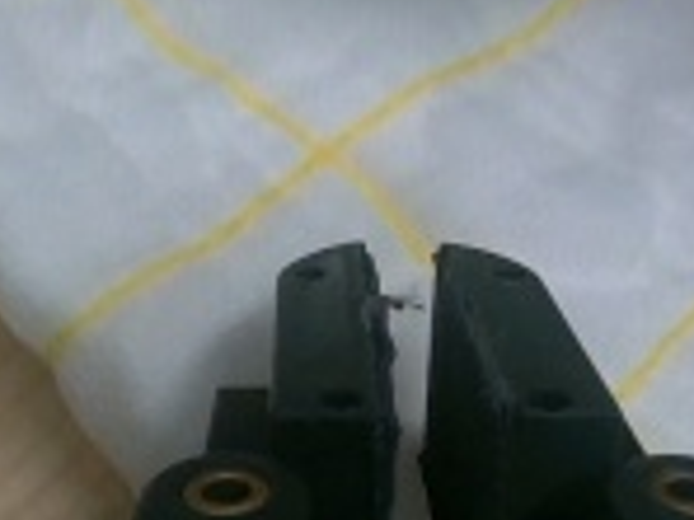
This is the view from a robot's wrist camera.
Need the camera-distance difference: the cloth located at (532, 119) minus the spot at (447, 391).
~0.061 m.
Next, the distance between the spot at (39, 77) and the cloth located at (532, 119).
~0.070 m.
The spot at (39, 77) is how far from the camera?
~0.132 m.
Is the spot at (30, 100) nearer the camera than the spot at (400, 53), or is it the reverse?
The spot at (30, 100).
